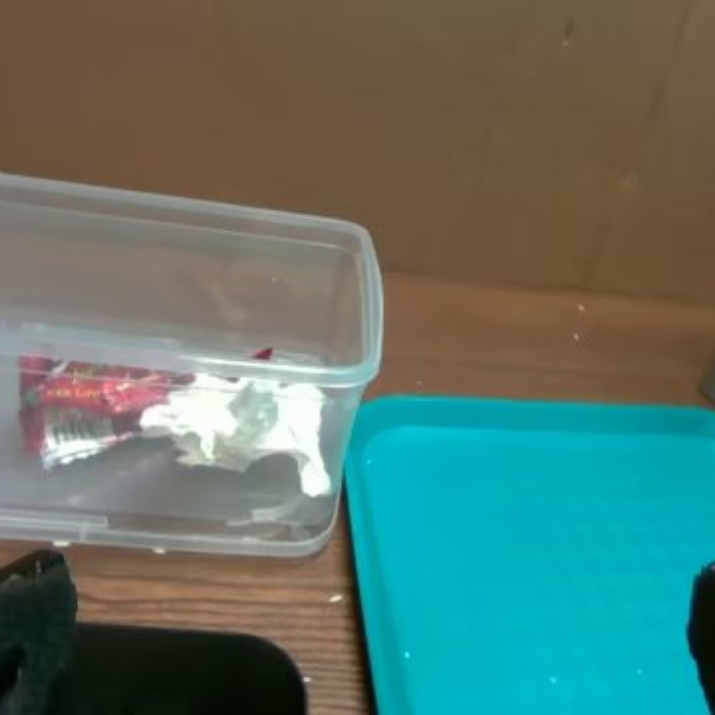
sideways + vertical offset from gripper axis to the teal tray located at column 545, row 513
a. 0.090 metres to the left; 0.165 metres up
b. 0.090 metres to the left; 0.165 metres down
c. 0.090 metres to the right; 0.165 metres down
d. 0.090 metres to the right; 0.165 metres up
c
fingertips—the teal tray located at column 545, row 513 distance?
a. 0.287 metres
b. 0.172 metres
a
